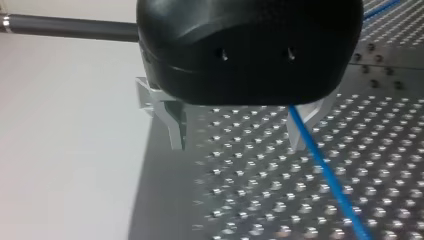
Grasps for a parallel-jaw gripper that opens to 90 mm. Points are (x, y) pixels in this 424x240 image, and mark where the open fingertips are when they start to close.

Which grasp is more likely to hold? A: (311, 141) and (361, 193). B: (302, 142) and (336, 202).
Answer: B

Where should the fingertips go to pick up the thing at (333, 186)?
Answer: [[298, 136], [354, 210]]

